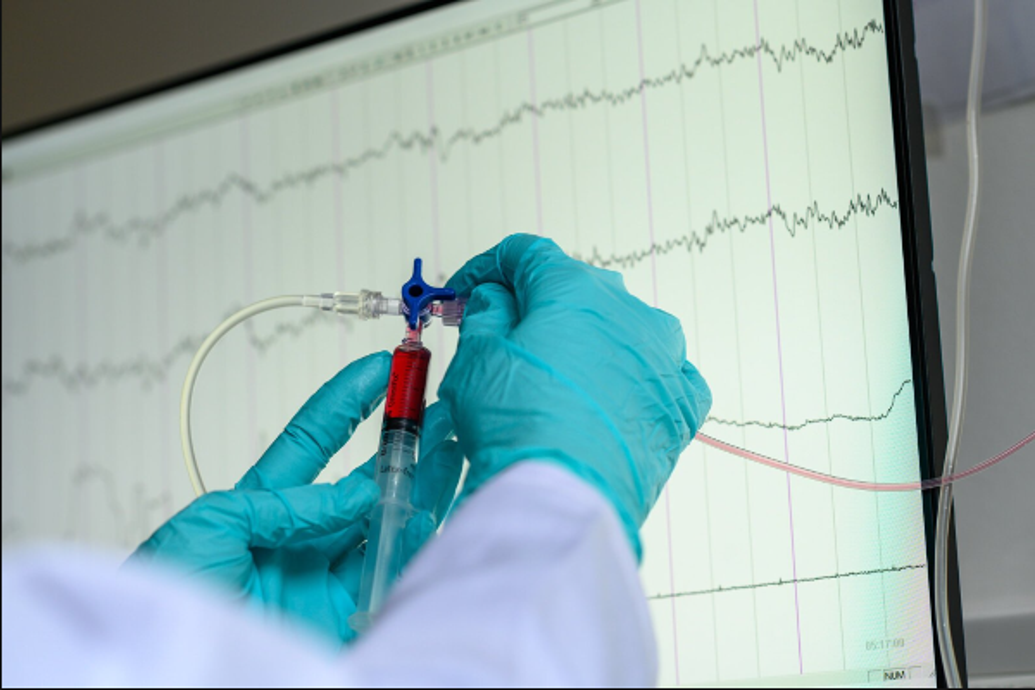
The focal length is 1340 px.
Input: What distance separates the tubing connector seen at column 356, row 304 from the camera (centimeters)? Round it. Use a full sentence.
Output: The distance from the camera to the tubing connector seen at column 356, row 304 is 50 centimeters.
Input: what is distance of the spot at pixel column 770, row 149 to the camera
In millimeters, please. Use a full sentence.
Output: From where the picture was taken, the spot at pixel column 770, row 149 is about 554 millimeters away.
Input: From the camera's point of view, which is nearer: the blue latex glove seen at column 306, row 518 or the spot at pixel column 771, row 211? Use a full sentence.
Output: The nearer to the camera, of the blue latex glove seen at column 306, row 518 and the spot at pixel column 771, row 211, is the blue latex glove seen at column 306, row 518.
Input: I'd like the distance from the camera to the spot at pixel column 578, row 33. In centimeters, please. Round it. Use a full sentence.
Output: Relative to the camera, the spot at pixel column 578, row 33 sits at a depth of 61 centimeters.
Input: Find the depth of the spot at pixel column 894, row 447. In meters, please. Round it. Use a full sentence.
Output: The z-distance from the camera to the spot at pixel column 894, row 447 is 0.52 meters.
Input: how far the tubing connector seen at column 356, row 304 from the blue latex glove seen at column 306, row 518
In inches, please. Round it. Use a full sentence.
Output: The 3D distance between the tubing connector seen at column 356, row 304 and the blue latex glove seen at column 306, row 518 comes to 3 inches.
